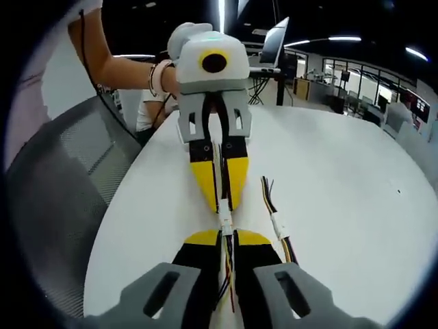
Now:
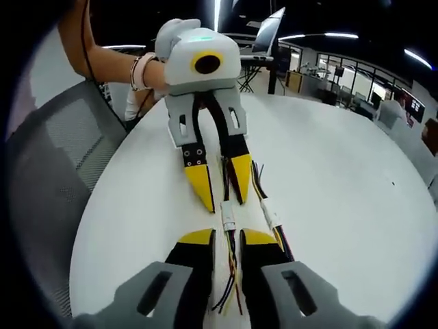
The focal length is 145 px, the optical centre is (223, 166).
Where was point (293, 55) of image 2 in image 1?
[299, 61]
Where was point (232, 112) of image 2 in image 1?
moved
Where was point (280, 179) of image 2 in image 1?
[288, 191]
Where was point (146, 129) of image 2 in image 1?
[160, 140]
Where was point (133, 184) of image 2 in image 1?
[149, 196]
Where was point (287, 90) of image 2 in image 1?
[295, 99]
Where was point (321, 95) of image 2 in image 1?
[329, 101]
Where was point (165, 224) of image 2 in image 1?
[181, 233]
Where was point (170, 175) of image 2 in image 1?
[184, 188]
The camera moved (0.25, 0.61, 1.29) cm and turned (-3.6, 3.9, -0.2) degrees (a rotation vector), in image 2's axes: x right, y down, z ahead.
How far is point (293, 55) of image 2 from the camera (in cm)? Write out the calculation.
Match in image 1: (299, 61)
Lens distortion: too large to triangulate
Depth ~ 388.7 cm
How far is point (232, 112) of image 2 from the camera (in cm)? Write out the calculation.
Match in image 1: it moved, so can't triangulate
Depth ~ 15.9 cm
